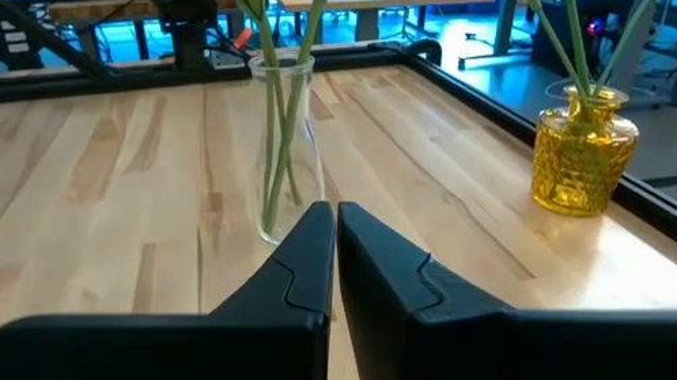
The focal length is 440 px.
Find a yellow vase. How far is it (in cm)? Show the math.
Pixel: (585, 137)
Opposite edges: (576, 214), (592, 98)
Size in the image = sqrt((592 - 576)**2 + (214 - 98)**2) = 117 px
Actual size ~ 9.8 cm
Depth = focal length * actual size / size in the image = 440 * 9.8 / 117 = 36.9 cm
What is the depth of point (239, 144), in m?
0.517
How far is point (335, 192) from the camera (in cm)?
41.7
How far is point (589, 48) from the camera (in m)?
3.153
